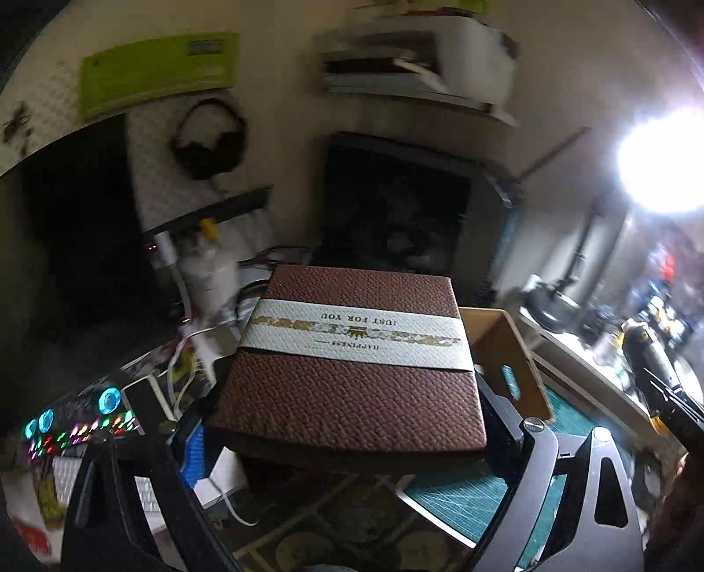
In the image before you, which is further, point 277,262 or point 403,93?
point 277,262

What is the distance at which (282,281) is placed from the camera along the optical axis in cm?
11.7

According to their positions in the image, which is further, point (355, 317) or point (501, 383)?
point (501, 383)

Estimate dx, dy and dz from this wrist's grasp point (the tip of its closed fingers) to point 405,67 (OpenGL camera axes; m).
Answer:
(0.081, 0.374, -0.162)

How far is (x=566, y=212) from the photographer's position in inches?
19.34

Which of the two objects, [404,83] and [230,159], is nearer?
[404,83]

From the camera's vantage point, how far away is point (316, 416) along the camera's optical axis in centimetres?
7.4

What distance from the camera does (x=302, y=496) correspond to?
2.856ft

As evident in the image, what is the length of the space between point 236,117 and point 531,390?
0.839 m

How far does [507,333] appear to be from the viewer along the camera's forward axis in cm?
48.0

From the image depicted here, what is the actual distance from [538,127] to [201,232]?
0.850 m

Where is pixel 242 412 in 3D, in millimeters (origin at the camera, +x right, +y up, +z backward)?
(-33, -36, -73)

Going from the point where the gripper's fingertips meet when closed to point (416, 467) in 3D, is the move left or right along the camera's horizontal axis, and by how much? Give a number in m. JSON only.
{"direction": "right", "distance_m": 0.021}

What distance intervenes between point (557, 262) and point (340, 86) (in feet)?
2.285

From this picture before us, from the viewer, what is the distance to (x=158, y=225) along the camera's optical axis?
1.724ft

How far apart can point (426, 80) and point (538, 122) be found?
0.342 m

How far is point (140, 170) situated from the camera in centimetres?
41.4

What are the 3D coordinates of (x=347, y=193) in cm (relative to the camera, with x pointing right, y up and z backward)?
(-1.0, 26.3, -66.9)

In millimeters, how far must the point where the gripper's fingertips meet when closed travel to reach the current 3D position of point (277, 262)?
726

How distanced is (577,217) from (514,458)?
2.282 feet

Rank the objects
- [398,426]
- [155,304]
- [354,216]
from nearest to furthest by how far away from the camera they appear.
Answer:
1. [398,426]
2. [155,304]
3. [354,216]

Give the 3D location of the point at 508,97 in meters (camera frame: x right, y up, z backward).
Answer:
(0.371, 0.466, -0.431)

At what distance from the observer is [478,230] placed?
1.497ft

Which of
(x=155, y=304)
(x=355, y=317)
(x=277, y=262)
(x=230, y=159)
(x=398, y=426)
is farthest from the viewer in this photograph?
(x=277, y=262)

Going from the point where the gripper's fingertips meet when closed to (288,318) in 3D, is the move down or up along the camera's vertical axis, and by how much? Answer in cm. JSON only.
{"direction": "up", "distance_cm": 2.6}

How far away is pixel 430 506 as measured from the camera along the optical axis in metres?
0.336

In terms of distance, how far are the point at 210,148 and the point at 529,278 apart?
887 millimetres
